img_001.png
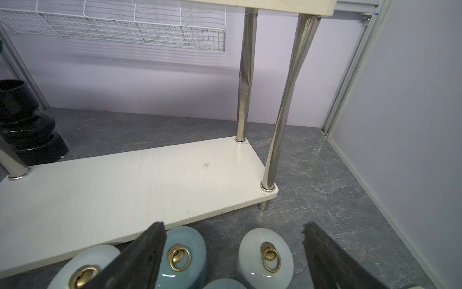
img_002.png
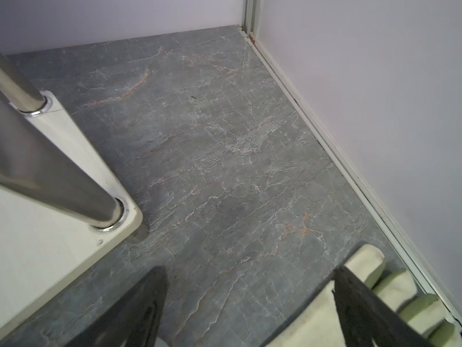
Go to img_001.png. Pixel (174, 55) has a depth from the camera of 560mm.
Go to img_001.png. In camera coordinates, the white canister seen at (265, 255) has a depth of 214mm.
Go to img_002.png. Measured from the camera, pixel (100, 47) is 395mm away.
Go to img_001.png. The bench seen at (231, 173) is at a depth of 361mm.
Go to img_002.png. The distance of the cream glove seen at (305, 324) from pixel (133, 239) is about 204mm.
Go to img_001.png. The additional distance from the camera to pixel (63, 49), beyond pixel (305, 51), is 356mm.
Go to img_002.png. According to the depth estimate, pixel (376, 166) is 279mm from the camera.
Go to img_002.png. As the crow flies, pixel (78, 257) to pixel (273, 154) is 249mm.
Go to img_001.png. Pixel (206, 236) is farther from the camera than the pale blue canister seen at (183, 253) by 106mm.
